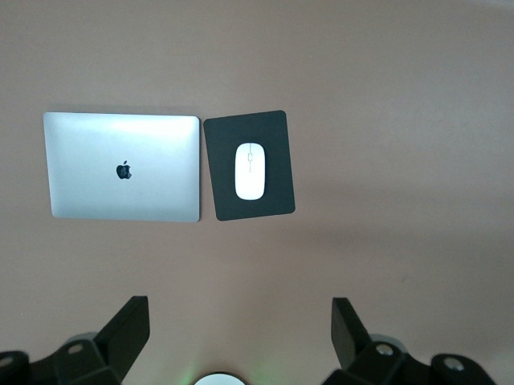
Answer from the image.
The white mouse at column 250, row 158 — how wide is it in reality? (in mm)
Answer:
about 58 millimetres
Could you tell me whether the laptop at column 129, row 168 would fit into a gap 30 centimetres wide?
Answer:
yep
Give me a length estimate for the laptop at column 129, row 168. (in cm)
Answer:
about 30.6 centimetres
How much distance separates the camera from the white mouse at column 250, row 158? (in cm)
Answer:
about 60.6 centimetres
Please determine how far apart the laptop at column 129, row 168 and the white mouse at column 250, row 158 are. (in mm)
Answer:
about 243 millimetres
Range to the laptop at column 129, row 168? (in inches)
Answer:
about 24.4 inches
